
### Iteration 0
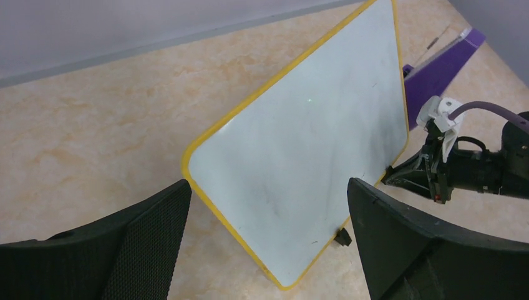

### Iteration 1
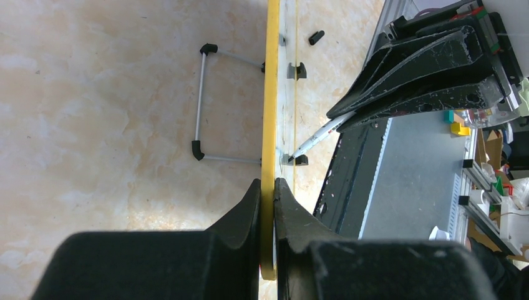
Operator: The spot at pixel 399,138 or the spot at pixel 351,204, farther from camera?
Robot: The spot at pixel 399,138.
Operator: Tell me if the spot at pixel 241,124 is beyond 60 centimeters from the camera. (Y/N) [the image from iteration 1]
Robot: N.
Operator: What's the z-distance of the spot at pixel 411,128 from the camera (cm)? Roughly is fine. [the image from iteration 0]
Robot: 54 centimeters.
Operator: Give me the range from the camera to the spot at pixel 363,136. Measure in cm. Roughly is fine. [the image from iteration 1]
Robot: 55 centimeters.
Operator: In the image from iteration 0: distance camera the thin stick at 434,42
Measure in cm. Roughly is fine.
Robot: 68 centimeters.
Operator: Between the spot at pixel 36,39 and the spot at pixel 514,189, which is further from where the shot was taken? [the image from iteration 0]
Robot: The spot at pixel 36,39.
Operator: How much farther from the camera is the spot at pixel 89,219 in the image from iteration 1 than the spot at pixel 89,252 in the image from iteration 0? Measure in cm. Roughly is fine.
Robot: 21 centimeters.
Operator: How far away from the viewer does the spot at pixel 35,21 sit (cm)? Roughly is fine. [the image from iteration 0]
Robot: 42 centimeters.
